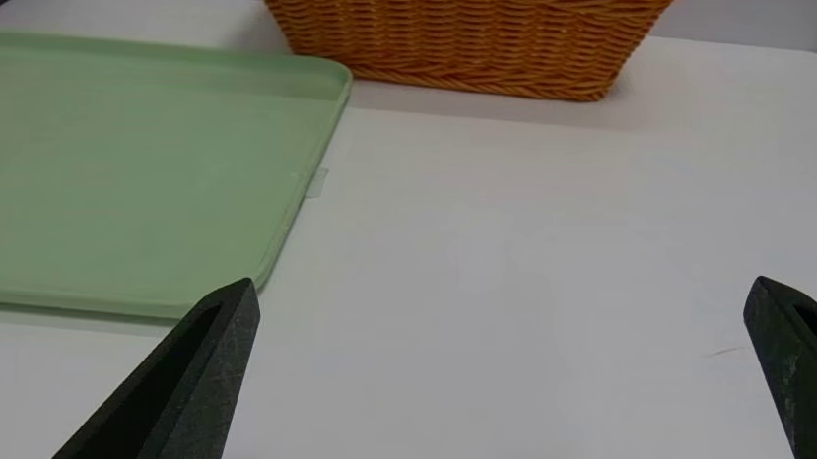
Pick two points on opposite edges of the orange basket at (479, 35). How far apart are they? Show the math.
Actual span ≈ 23.9 cm
Opposite edges: (284, 34), (646, 34)
Span in pixels = 646 - 284 = 362 px
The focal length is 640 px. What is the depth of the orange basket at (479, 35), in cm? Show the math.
Depth = focal length × actual span / span in pixels = 640 × 23.9 / 362 = 42.3 cm
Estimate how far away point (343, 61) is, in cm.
44.7
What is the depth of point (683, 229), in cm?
33.8
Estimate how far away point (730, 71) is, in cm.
51.9
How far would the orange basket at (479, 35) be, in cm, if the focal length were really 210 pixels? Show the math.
Depth = focal length × actual span / span in pixels = 210 × 23.9 / 362 = 13.9 cm
